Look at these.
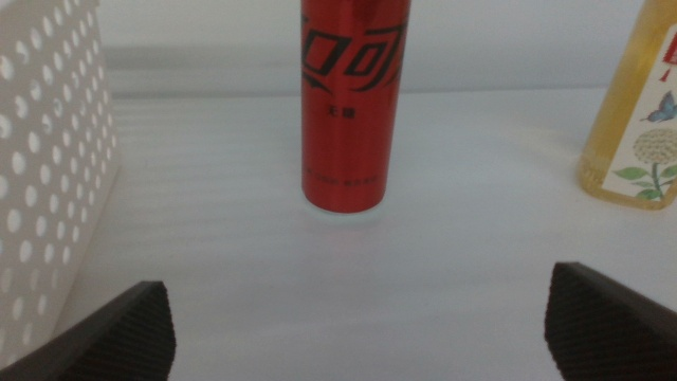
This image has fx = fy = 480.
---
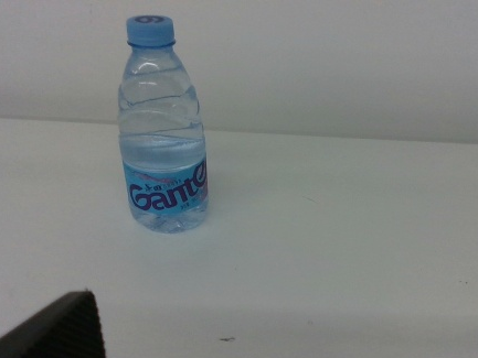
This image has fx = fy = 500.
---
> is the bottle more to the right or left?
Left.
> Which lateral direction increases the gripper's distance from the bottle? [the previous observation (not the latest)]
Left.
